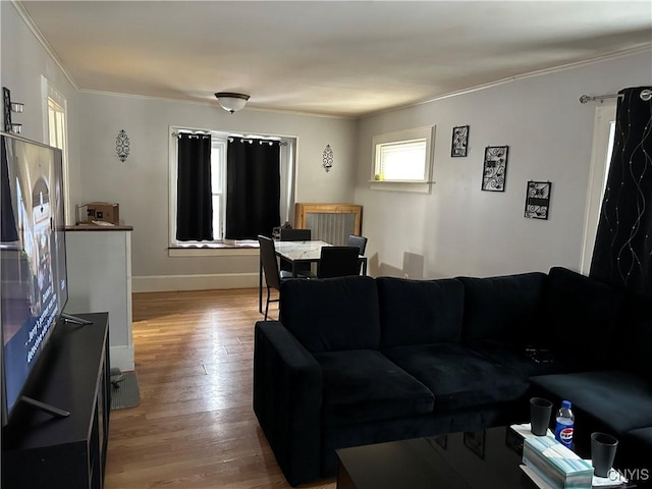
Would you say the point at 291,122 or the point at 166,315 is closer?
the point at 166,315

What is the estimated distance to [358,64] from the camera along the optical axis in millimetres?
3689

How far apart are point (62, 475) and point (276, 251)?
3.50 metres

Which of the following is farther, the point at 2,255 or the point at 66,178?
the point at 66,178

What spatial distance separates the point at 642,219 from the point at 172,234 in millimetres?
4980

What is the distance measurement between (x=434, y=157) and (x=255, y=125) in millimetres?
2441

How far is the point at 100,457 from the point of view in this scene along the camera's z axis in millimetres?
2008

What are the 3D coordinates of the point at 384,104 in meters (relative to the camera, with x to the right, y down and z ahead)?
(0.67, -1.61, 5.46)

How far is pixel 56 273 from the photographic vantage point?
7.31 feet

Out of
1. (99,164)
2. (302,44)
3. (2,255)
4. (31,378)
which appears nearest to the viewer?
(2,255)

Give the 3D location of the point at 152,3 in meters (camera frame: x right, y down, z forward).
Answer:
(-0.94, -1.30, 2.55)

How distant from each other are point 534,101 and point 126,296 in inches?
138

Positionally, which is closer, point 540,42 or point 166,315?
point 540,42

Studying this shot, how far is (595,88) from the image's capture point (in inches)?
131

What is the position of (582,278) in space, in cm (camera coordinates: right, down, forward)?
(169, 23, 313)

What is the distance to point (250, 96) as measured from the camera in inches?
204

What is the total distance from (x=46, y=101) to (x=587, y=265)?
159 inches

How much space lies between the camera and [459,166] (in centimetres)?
464

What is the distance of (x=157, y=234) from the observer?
5.88m

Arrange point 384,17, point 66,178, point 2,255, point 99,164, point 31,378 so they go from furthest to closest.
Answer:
point 99,164, point 66,178, point 384,17, point 31,378, point 2,255

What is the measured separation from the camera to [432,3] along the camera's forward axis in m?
2.42

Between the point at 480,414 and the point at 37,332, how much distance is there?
2182mm

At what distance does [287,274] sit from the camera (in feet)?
16.9
